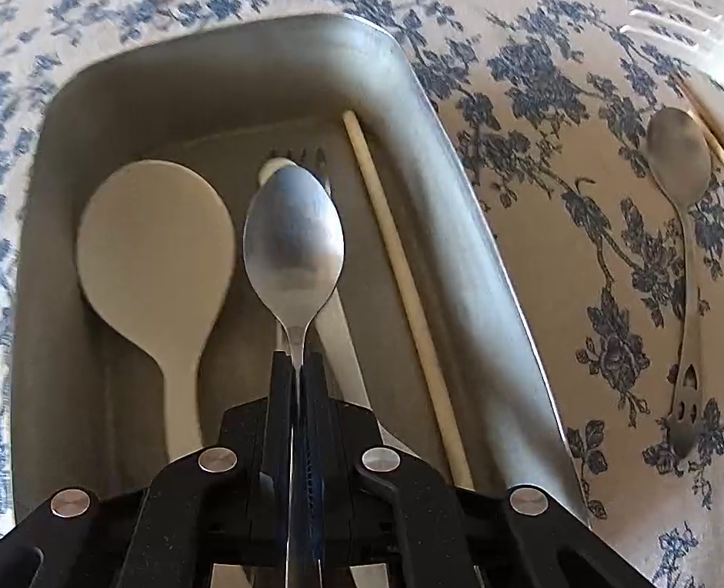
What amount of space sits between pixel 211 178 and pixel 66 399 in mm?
101

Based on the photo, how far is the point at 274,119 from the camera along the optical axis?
0.596 ft

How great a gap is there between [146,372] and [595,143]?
214mm

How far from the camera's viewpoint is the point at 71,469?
104 mm

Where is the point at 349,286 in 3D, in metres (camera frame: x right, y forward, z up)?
(-0.004, 0.161, 0.002)

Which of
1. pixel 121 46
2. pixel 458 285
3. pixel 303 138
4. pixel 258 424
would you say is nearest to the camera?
pixel 258 424

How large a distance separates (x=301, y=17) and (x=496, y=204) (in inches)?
4.01

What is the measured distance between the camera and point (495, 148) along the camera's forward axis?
0.192 m

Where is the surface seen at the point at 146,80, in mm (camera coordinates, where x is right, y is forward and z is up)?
(-77, 145, 77)

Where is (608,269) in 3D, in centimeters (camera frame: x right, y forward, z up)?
(9.9, 17.1, 0.7)

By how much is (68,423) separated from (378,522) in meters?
0.090

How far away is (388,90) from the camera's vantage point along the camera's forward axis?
15.5cm

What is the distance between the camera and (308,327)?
5.89 inches

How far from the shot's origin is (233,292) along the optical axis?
15.6cm

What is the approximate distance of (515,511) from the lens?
0.069 m

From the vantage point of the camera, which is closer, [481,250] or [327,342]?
[481,250]

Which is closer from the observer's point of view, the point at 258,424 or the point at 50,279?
the point at 258,424

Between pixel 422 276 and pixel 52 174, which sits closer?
pixel 52 174

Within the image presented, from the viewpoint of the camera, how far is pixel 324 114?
0.184 metres

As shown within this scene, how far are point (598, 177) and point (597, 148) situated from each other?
0.062ft

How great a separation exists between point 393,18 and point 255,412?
0.224m

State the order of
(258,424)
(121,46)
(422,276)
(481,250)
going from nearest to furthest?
(258,424)
(481,250)
(422,276)
(121,46)

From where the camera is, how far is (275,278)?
0.449 feet
